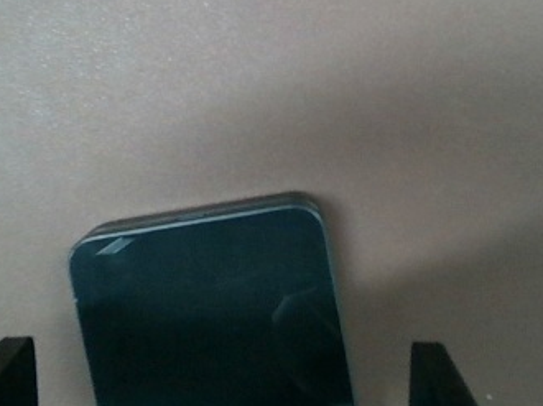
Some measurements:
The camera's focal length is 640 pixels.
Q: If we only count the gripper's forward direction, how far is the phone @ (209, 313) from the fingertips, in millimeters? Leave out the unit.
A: 11
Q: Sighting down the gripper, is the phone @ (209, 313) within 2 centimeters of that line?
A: yes
